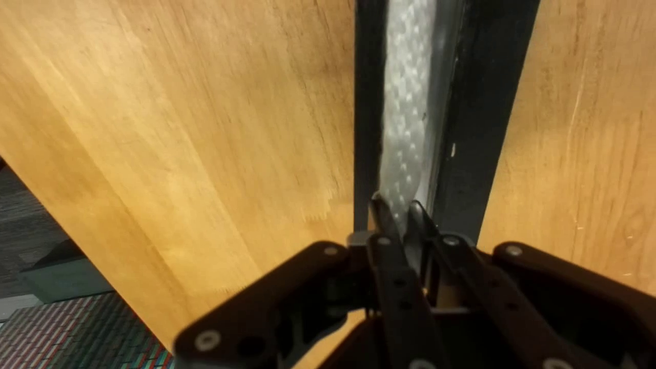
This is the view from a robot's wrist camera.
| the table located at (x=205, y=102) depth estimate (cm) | 23 |
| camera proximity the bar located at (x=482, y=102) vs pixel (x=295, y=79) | bar located at (x=482, y=102) |
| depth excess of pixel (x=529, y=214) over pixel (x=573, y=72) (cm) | 6 |
